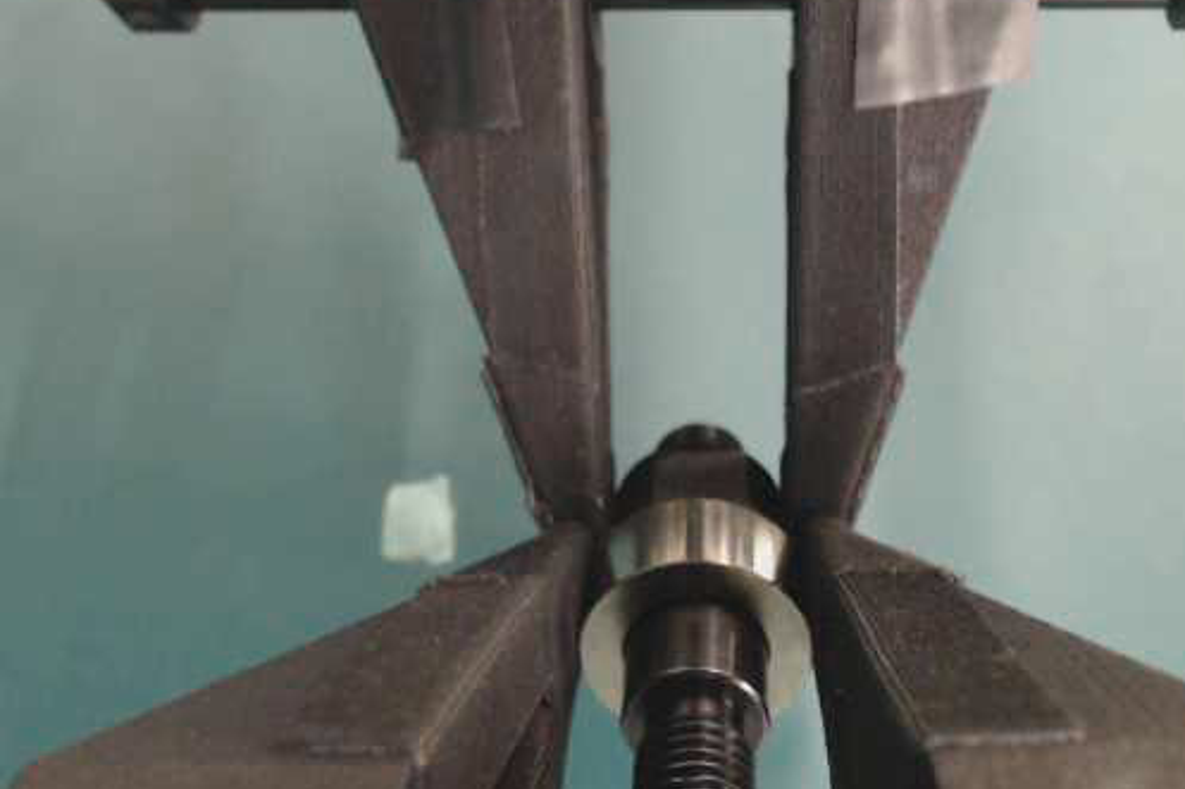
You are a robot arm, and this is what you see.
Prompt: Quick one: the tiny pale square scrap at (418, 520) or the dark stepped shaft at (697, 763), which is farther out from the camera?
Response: tiny pale square scrap

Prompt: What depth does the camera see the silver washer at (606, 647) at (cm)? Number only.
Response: 16.4

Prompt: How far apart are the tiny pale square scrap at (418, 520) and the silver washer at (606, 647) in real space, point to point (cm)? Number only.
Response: 10.9

